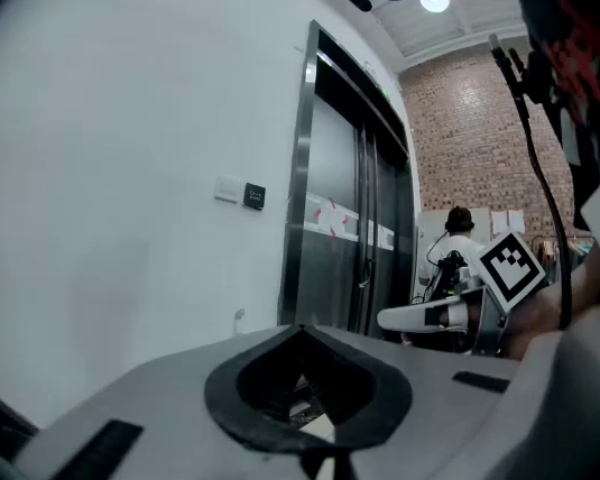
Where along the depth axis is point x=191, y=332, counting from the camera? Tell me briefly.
Roughly 45.2 cm from the viewpoint.

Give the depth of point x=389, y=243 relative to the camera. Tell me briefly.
About 172.2 cm from the camera.

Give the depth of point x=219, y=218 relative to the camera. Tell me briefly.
53.8 cm, roughly.

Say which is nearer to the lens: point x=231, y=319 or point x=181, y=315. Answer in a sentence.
Point x=181, y=315 is in front.

